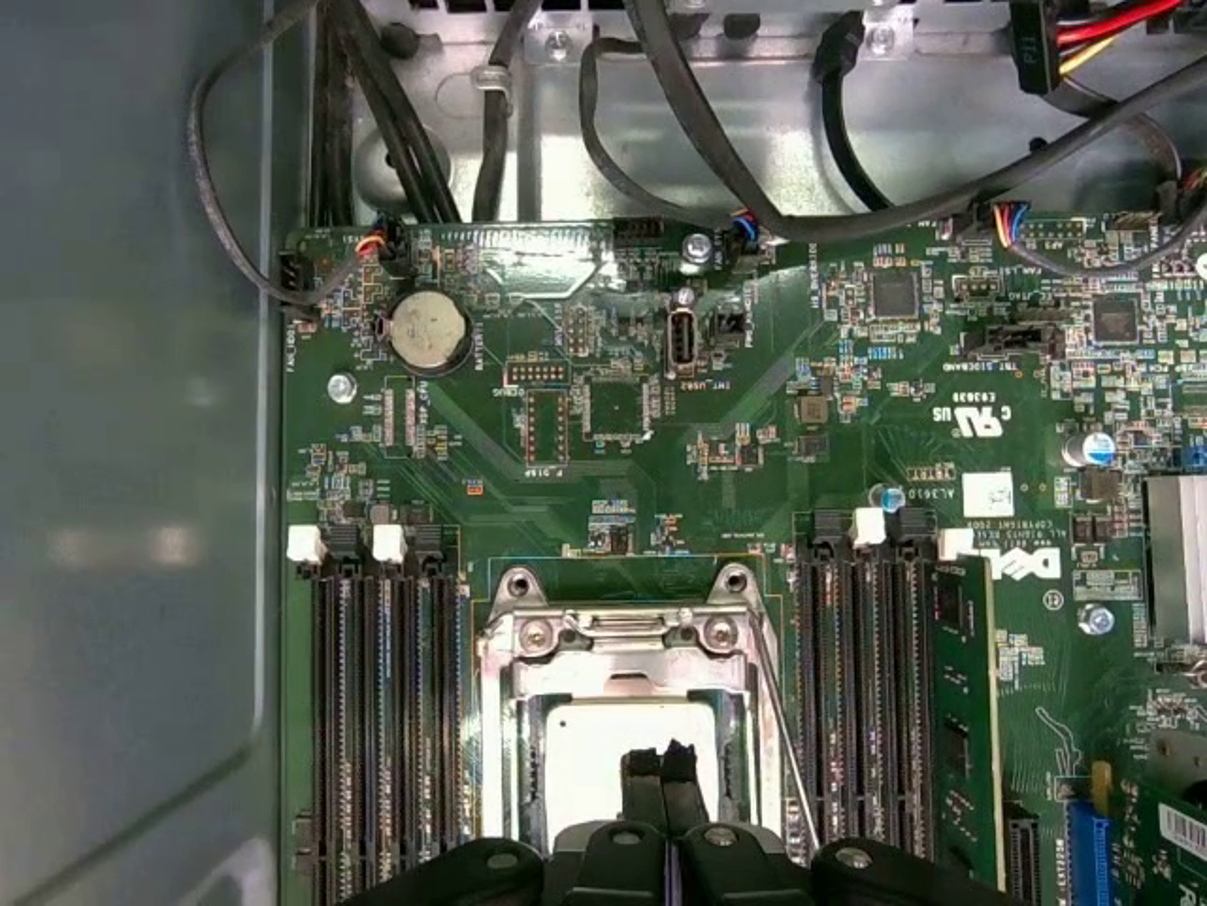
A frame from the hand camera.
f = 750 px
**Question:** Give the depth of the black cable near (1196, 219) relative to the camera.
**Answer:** 0.187 m.

